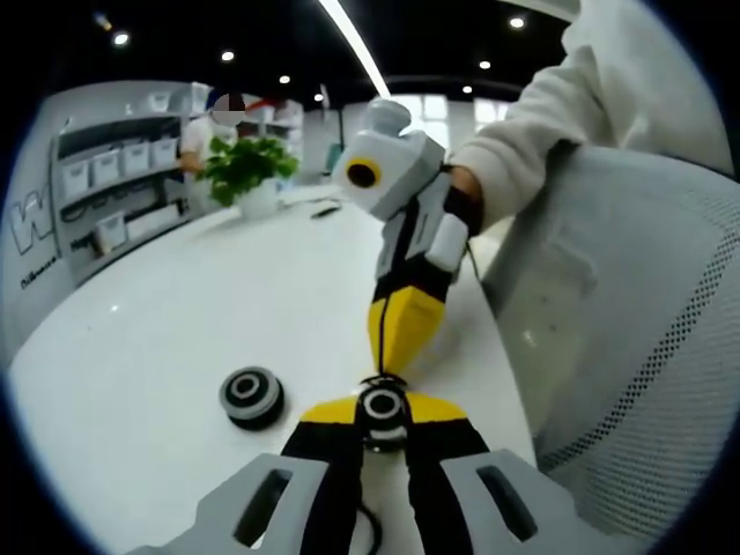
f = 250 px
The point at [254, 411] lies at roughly 11.6 centimeters from the camera.
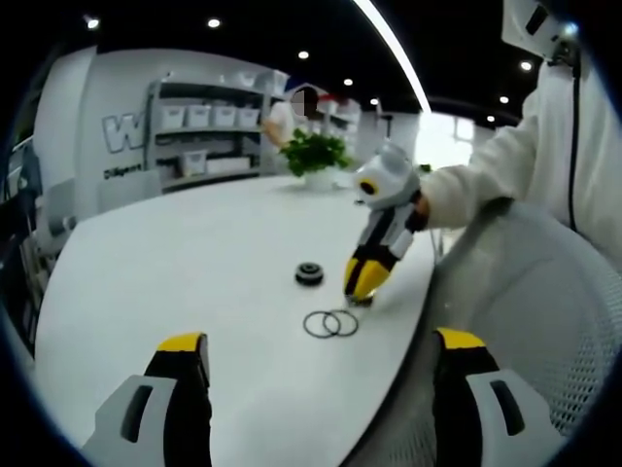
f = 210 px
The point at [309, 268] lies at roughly 31.6 centimeters from the camera.
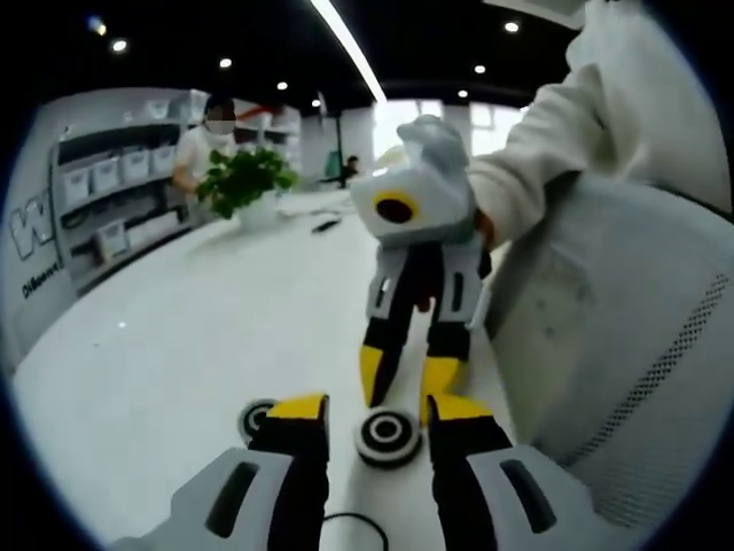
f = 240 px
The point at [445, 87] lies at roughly 349.1 centimeters from the camera.
